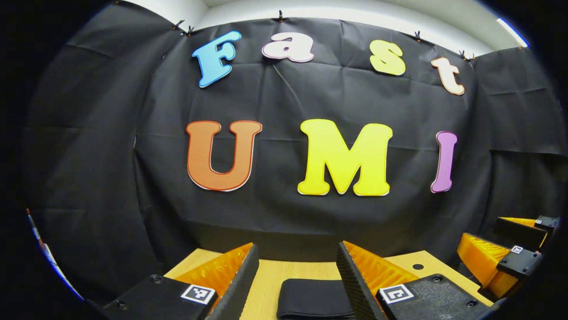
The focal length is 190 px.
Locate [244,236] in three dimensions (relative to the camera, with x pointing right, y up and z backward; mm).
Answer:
(-168, -350, -687)

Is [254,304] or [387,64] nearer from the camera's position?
[254,304]

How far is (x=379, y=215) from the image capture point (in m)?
0.616

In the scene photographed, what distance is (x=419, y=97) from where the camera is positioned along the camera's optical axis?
0.626m

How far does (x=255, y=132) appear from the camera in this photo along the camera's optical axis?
26.92 inches

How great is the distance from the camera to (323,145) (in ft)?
2.108

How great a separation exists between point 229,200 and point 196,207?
16.4cm

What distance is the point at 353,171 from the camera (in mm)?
639

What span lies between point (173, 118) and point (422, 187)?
1084mm

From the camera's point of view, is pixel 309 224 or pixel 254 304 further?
pixel 309 224

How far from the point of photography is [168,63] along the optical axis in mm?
685

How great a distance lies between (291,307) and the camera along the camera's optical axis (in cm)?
40.2

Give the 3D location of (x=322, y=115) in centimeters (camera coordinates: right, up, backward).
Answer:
(13.9, 18.8, -65.5)

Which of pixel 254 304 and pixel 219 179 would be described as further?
pixel 219 179

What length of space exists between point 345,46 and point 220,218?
99.4 cm

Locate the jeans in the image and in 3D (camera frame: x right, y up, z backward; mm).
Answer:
(315,309), at (81, -521, -387)

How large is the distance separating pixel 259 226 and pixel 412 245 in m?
0.676

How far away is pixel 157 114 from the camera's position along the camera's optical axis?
682mm
